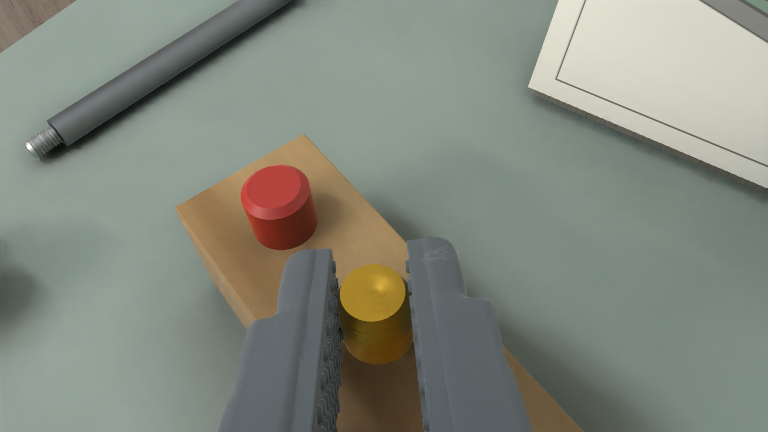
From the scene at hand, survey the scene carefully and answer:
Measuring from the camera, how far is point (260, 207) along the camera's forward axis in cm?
17.7

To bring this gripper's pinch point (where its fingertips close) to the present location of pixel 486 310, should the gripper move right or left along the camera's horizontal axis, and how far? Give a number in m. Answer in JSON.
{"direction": "right", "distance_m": 0.021}

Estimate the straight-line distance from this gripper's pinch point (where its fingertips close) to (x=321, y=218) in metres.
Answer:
0.037

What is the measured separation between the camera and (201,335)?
0.731 ft

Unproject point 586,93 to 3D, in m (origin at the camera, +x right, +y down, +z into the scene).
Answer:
(0.073, -0.044, 0.257)

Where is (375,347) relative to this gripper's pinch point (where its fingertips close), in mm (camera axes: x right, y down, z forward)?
(1, 13, -10)

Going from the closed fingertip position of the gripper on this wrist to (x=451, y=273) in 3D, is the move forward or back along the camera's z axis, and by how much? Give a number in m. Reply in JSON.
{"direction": "back", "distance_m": 0.022}

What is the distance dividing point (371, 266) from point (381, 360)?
0.86 inches

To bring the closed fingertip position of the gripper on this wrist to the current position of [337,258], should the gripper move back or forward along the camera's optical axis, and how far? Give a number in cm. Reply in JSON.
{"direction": "forward", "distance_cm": 2.3}

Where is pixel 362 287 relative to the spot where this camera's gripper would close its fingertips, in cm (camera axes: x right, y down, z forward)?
(-0.2, 0.0, -1.1)

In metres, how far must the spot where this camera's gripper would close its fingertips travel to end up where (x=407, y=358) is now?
0.021

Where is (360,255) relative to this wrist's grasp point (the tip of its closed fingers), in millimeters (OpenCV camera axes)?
(-4, -5, 23)

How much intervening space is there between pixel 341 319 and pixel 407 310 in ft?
0.047

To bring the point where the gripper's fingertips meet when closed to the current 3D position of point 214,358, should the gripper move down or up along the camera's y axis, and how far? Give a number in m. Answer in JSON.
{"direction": "down", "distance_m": 0.029}

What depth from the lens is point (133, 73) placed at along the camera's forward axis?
28.0 cm

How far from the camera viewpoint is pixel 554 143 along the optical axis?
258 millimetres

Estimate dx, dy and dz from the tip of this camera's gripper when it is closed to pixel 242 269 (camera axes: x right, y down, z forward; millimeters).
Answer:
(-35, -1, 23)

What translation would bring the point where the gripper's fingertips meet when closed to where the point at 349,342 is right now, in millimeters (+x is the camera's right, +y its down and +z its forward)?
(-5, 13, -6)

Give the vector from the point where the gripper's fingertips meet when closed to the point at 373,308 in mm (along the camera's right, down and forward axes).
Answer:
(0, 4, -15)
